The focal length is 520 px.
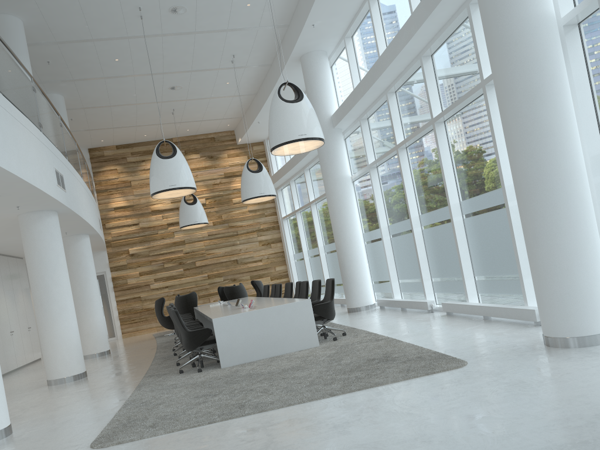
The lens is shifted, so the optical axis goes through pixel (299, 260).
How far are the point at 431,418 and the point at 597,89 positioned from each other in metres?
3.75

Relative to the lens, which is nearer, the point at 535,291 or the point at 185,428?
the point at 185,428

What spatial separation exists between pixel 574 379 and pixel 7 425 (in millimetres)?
5686

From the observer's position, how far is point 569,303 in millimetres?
4888

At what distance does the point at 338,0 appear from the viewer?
9.98 m

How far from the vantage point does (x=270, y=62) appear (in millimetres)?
13683

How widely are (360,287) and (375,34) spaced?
5.36 m

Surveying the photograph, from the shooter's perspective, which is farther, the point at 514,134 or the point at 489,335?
the point at 489,335

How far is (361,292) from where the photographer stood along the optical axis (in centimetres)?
1200

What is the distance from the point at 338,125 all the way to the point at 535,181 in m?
7.42

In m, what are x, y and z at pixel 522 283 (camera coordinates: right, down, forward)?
(2.90, 0.30, 6.78)

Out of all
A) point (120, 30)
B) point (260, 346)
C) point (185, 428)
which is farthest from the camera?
point (120, 30)

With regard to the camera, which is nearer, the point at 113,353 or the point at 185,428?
the point at 185,428

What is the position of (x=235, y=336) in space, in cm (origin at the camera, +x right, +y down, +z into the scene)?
(-94, 110, 757)

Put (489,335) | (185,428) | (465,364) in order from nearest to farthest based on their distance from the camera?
(185,428) → (465,364) → (489,335)

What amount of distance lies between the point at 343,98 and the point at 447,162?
16.8 ft

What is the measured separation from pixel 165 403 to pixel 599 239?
4.79 meters

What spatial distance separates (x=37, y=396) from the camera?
323 inches

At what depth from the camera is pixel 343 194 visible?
1205cm

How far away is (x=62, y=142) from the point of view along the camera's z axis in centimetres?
1035

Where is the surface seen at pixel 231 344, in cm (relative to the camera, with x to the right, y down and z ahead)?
(-100, 122, 754)

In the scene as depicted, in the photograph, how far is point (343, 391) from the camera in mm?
4841

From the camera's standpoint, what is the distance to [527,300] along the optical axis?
6.74 m
